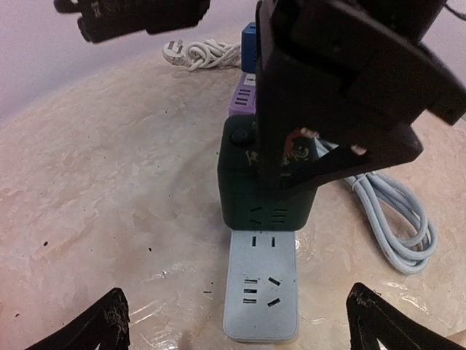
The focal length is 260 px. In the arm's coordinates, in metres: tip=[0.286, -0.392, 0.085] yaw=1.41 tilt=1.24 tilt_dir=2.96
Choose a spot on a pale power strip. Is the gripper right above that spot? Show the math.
Pale power strip: pixel (261, 299)
Going straight down, the gripper lands at: (234, 326)
Error right in the image: about 0.016 m
Error up in the image: about 0.016 m
Image right, in the arm's axes = (cos(yaw), sin(yaw)) = (cos(1.41), sin(1.41)) = (0.160, 0.987)
Image up, in the arm's axes = (-sin(yaw), cos(yaw)) = (-0.987, 0.160)
Move = error right * image right + error up * image up = 0.016 * (0.160, 0.987) + 0.016 * (-0.987, 0.160) = (-0.013, 0.018) m
Target = tip + move = (0.286, -0.392) + (-0.013, 0.018) = (0.273, -0.374) m
Distance to move = sqrt((-0.013)^2 + 0.018^2) = 0.022 m
Lined up (within 0.02 m)? 0.022 >= 0.02, so no
